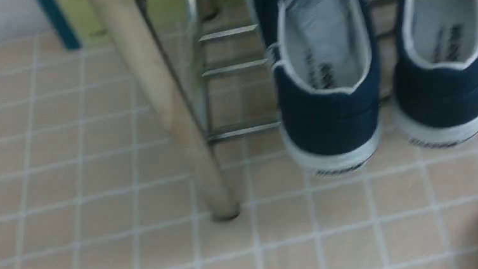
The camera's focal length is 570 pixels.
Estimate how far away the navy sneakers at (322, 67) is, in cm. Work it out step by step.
Actual span ≈ 6.6 cm
Edges: (274, 79), (377, 55)
Apparent span = sqrt((377 - 274)^2 + (79 - 55)^2) = 106 px
Distance from the camera = focal length * actual span / apparent span = 570 * 6.6 / 106 = 35.5 cm
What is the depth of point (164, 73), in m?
0.311
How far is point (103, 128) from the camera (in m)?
0.539
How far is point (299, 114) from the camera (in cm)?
35.1
